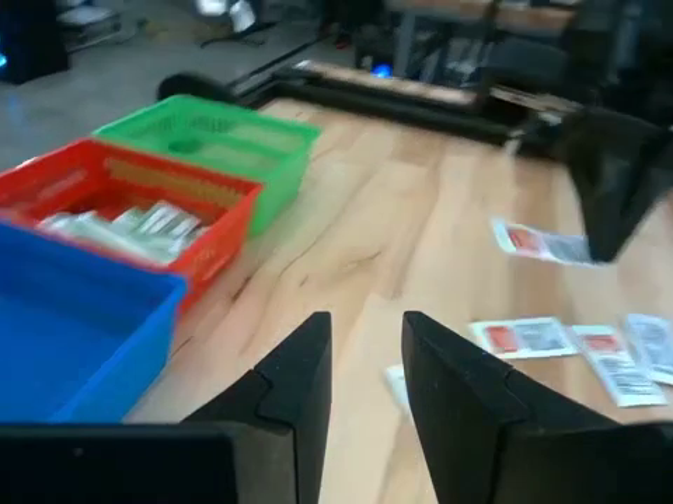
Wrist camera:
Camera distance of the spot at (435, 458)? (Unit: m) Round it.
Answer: 0.08 m
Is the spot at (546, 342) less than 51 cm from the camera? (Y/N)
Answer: Y
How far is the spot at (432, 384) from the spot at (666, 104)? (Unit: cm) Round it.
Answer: 25 cm
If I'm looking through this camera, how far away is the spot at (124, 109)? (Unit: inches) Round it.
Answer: 108 in
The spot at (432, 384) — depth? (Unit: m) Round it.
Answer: 0.08 m
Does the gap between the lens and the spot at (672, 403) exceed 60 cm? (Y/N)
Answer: N
